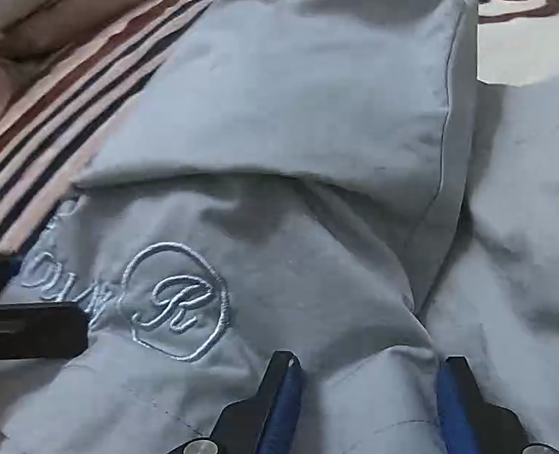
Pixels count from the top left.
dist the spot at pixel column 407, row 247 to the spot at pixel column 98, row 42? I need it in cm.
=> 71.3cm.
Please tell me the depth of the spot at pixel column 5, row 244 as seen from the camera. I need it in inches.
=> 13.4in.
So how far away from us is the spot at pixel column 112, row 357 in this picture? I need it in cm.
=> 13.3cm.
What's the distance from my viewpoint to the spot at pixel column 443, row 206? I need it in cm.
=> 13.4cm.
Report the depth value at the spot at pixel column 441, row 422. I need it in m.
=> 0.095m.
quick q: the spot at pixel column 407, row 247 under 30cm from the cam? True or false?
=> True.
